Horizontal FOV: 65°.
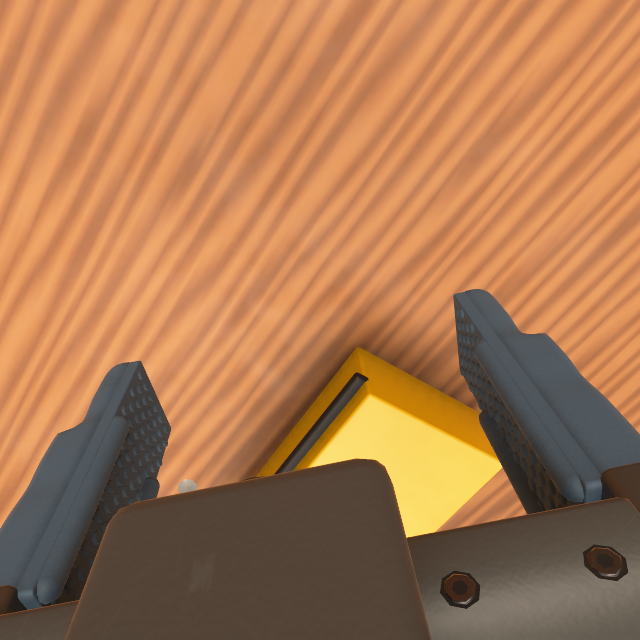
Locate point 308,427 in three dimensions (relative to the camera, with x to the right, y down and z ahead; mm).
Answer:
(-7, 66, 312)

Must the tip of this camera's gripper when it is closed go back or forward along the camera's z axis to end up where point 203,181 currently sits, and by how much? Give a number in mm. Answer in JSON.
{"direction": "forward", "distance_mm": 99}

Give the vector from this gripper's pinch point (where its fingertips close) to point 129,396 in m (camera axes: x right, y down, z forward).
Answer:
(-0.048, 0.007, -0.017)

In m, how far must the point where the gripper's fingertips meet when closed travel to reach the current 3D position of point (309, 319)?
0.141

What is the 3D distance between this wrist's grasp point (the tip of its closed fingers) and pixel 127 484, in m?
0.060

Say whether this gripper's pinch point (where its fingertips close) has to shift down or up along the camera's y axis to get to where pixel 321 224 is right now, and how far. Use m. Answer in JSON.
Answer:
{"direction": "up", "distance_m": 0.065}

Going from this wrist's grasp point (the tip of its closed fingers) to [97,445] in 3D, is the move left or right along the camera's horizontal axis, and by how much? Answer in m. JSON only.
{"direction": "left", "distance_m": 0.048}

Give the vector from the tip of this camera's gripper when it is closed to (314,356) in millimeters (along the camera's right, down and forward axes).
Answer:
(1, 9, 152)

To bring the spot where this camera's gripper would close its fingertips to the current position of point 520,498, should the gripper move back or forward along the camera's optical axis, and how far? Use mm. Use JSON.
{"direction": "back", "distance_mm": 45}

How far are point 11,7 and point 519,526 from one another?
27.2cm

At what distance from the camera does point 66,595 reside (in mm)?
96

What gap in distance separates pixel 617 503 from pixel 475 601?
0.024m

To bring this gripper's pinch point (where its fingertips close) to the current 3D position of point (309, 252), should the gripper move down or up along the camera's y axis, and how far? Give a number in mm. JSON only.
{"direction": "up", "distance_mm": 51}

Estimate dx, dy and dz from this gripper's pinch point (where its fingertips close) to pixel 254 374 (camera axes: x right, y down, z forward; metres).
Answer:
(-0.036, 0.020, 0.156)

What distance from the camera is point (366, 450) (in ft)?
0.926

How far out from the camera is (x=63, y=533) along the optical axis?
3.86 inches

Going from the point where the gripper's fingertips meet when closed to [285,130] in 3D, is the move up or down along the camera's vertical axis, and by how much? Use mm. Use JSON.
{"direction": "up", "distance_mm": 107}

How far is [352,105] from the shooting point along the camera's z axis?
0.244 meters

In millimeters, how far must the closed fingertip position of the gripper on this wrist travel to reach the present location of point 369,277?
139

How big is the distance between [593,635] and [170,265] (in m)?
0.256
